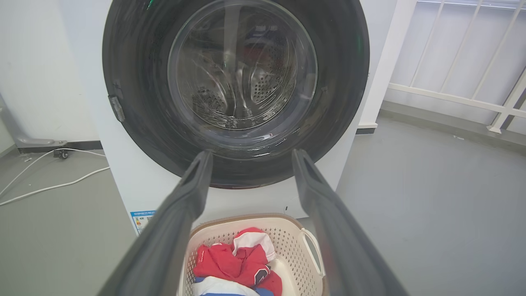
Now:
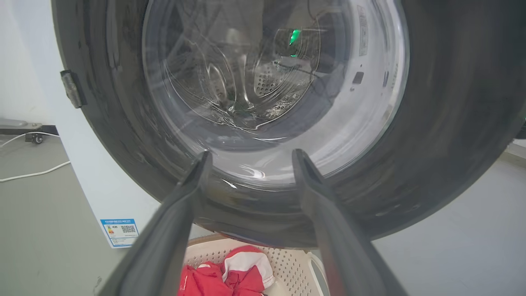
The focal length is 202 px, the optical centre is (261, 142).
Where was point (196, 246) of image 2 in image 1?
[209, 229]
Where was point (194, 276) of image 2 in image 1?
[209, 251]
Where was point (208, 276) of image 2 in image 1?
[221, 251]
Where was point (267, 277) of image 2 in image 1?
[270, 252]
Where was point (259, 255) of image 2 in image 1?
[262, 235]
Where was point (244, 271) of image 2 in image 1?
[250, 248]
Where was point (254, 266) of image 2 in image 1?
[258, 244]
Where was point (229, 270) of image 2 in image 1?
[238, 248]
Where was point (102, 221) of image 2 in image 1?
[131, 213]
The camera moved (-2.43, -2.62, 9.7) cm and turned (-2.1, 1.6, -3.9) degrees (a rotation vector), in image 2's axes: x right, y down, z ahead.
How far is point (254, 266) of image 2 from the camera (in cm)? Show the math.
In image 1: (258, 244)
Lens distortion: small
Corrected for the turn = (258, 244) rotated by (2.1, -1.6, 3.9) degrees = (246, 234)
Parallax in y = 234 - 266 = -32 px
Pixels from centre = 234 - 142 = 92 px
Depth = (focal length × move down - pixels from centre × move ahead) / parallax = (202 × (-2.62) - 92 × 9.7) / (-32) = (-529.24 - 892.4) / (-32) = -1421.64 / (-32) = 44.4 cm
